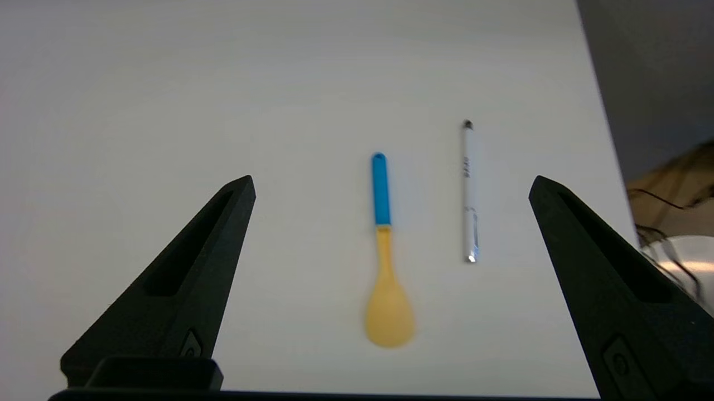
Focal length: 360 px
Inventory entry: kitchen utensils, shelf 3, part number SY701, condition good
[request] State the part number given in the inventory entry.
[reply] The part number is SY701.
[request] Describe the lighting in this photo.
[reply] Dim and soft
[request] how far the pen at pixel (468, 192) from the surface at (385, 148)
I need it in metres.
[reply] about 0.104m
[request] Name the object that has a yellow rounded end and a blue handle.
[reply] A spoon
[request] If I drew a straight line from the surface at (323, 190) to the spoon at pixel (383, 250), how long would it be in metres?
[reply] about 0.096m
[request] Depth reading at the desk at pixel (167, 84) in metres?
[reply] about 0.467m
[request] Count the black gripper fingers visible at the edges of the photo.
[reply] Two
